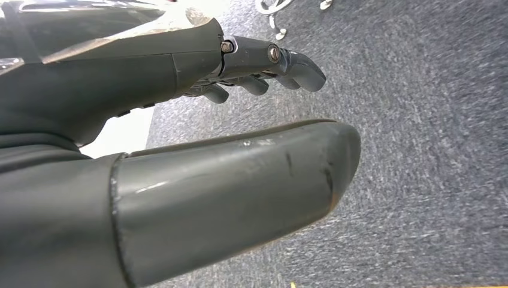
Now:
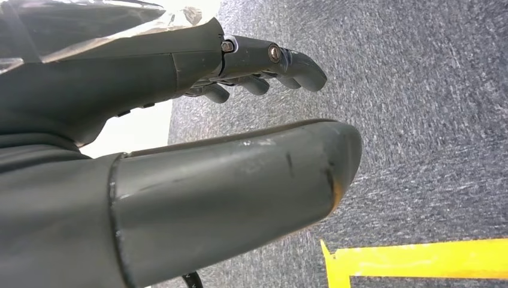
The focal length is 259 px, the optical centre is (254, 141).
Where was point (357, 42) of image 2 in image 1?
[332, 91]
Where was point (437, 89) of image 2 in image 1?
[402, 140]
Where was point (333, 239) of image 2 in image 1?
[304, 282]
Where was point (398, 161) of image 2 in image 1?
[367, 206]
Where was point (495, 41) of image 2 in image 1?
[448, 103]
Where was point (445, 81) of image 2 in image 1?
[408, 134]
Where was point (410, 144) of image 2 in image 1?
[378, 190]
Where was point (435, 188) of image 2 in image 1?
[401, 234]
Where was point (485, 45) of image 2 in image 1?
[441, 106]
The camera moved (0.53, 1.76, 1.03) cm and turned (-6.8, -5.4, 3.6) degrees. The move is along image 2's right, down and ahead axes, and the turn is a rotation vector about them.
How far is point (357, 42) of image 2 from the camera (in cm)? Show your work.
Match in image 1: (332, 91)
Lens distortion: small
Without the rotation = (332, 91) rotated by (6.8, 5.4, -3.6) degrees = (358, 50)
Parallax in y = 50 - 42 = 8 px, too small to triangulate
Depth: about 71.5 cm
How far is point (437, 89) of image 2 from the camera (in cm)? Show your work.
Match in image 1: (402, 140)
Lens distortion: small
Without the rotation = (402, 140) rotated by (6.8, 5.4, -3.6) degrees = (437, 97)
Parallax in y = 97 - 89 = 8 px, too small to triangulate
Depth: about 53.9 cm
